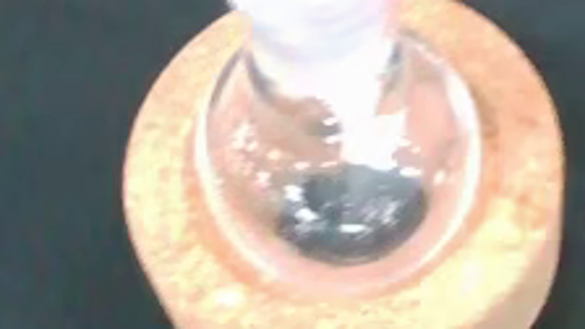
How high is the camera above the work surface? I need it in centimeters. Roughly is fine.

28 cm

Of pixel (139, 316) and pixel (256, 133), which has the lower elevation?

pixel (139, 316)

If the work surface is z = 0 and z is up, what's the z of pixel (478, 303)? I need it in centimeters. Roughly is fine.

3 cm

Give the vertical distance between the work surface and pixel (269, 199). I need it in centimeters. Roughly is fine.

3 cm

